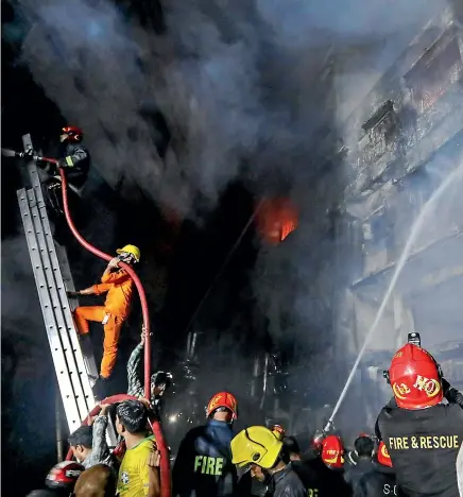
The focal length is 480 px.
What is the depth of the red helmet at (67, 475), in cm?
239.1
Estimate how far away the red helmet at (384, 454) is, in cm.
337.9
